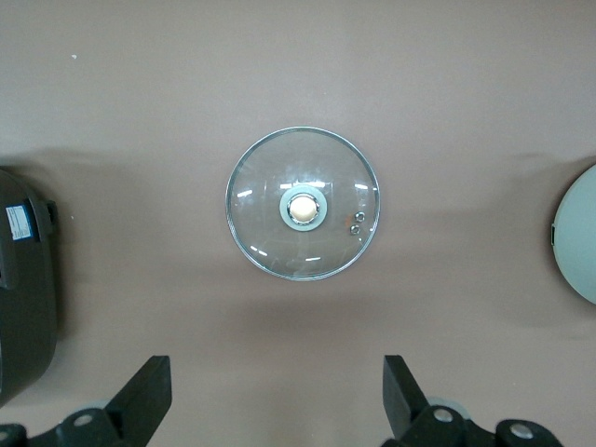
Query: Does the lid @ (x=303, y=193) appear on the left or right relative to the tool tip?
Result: Right
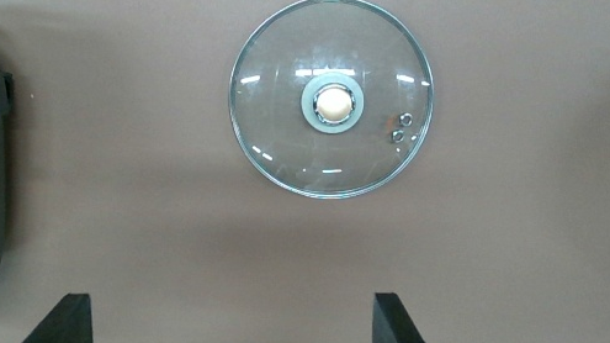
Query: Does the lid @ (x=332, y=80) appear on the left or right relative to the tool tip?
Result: Right
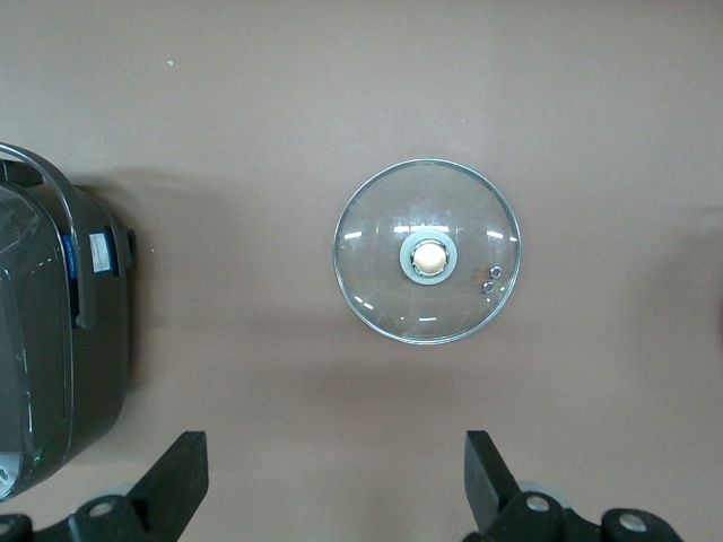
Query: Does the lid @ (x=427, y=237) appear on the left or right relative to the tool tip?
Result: Right
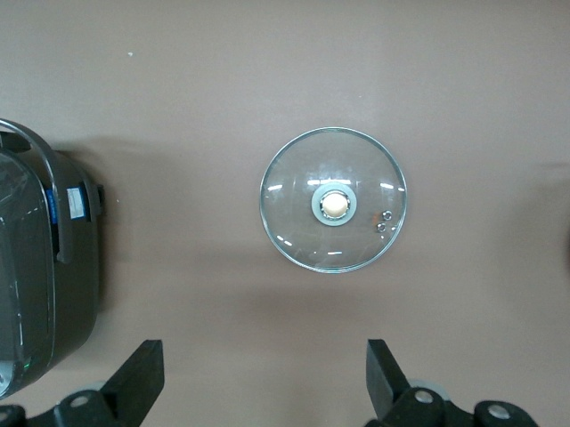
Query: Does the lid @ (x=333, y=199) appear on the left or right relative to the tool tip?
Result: Right
